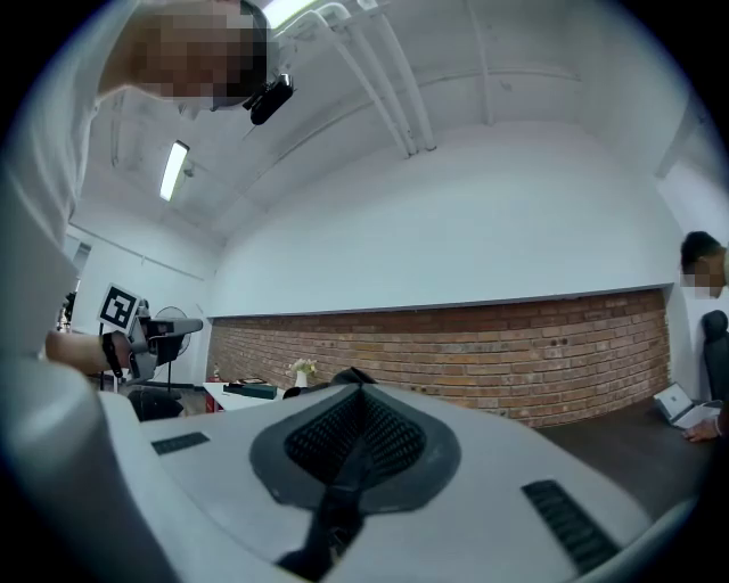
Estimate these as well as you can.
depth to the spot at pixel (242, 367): 1.72 meters
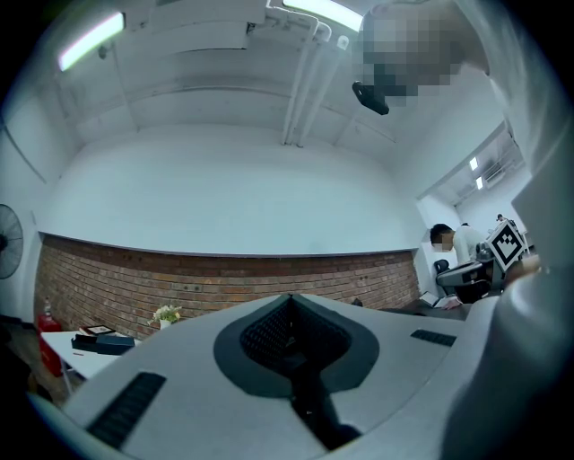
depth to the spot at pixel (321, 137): 1.66 meters
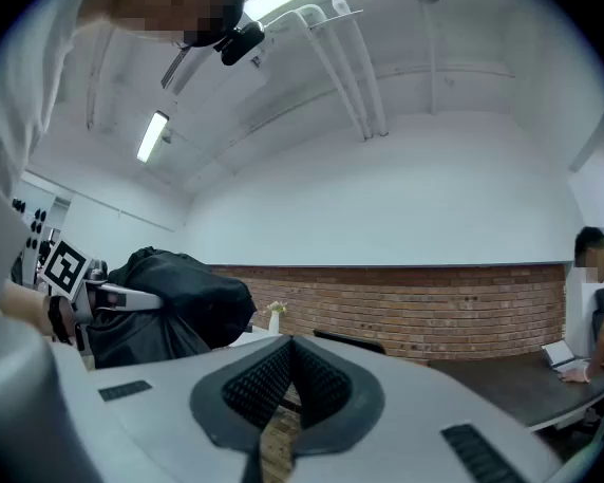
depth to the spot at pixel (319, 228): 1.41 meters
